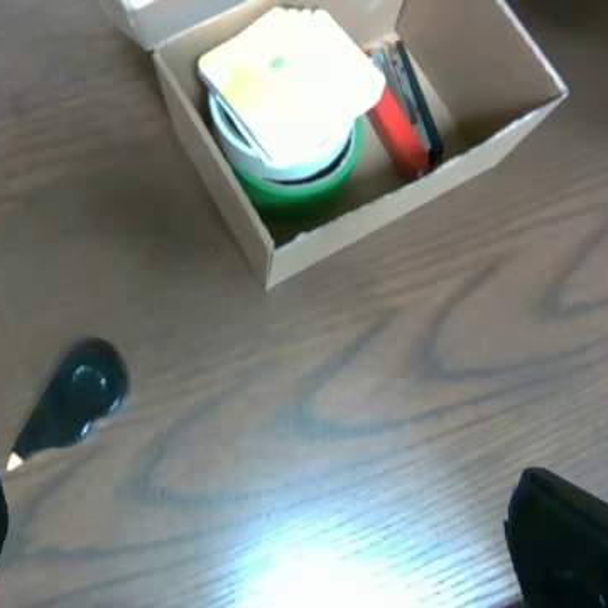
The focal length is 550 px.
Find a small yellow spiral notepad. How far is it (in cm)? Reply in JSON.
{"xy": [294, 81], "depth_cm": 30.5}
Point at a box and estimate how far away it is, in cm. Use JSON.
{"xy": [494, 86], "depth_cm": 34.7}
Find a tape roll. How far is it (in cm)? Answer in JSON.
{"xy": [235, 146], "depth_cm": 30.8}
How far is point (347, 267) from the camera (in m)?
0.382
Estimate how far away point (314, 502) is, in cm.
35.3
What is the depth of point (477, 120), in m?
0.381
